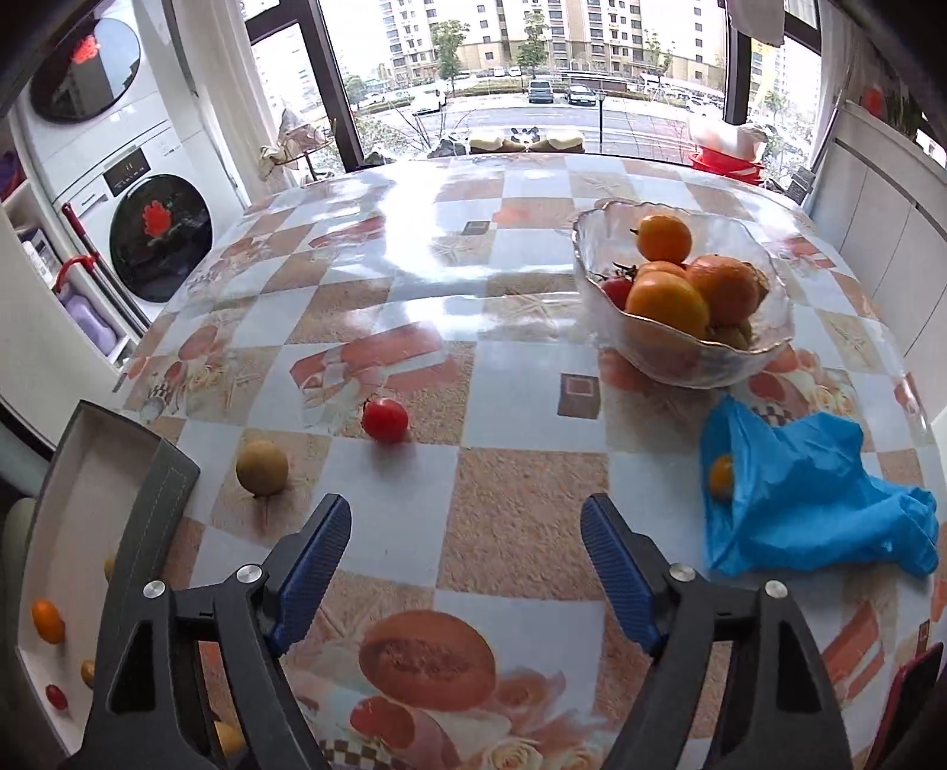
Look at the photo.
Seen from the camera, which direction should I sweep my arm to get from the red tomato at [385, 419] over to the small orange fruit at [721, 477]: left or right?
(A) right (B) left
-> (A) right
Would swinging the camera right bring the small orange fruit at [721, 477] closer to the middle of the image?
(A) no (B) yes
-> (B) yes
